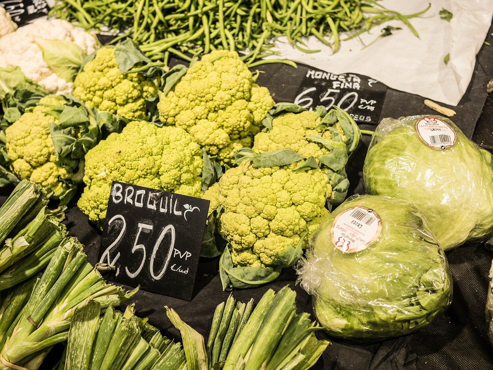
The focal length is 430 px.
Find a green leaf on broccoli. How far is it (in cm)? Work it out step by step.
Pixel: (243, 273)
Edges: (219, 270), (275, 278)
Size in the image = sqrt((275 - 219)^2 + (278 - 270)^2) = 57 px
Physical size ≈ 6.8 cm
Distance = focal length * physical size / size in the image = 430 * 6.8 / 57 = 51.3 cm
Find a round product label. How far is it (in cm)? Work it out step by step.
Pixel: (355, 229)
Edges: (332, 241), (379, 216)
Size in the image = sqrt((379 - 332)^2 + (241 - 216)^2) = 53 px
Physical size ≈ 5.6 cm
Distance = focal length * physical size / size in the image = 430 * 5.6 / 53 = 45.4 cm
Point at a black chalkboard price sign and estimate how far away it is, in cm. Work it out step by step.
Pixel: (153, 238)
Edges: (116, 181), (188, 299)
Size in the image = sqrt((188 - 116)^2 + (299 - 181)^2) = 138 px
Physical size ≈ 16.9 cm
Distance = focal length * physical size / size in the image = 430 * 16.9 / 138 = 52.7 cm
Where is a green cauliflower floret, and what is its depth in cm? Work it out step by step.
Pixel: (269, 210)
Edges: (219, 229), (329, 186)
Size in the image = sqrt((329 - 219)^2 + (229 - 186)^2) = 118 px
Physical size ≈ 14.0 cm
Distance = focal length * physical size / size in the image = 430 * 14.0 / 118 = 51.0 cm
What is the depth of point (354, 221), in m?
0.458
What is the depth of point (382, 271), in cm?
43.2
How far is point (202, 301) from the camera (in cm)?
52.2
